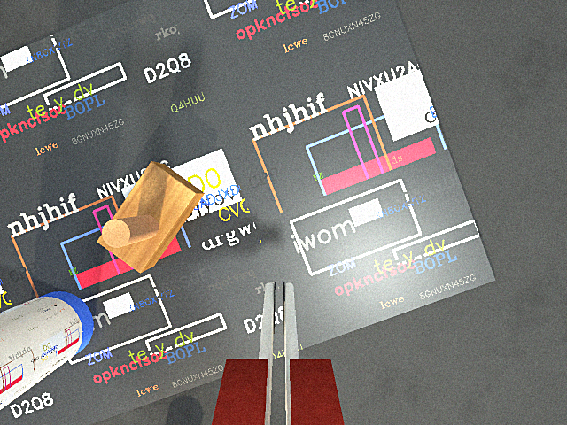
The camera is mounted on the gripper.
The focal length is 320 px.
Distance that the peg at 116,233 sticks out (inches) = 1.7
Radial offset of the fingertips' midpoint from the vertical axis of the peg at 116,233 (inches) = 4.5
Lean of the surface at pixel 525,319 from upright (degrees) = 90
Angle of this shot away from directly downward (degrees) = 4
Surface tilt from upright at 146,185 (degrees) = 90
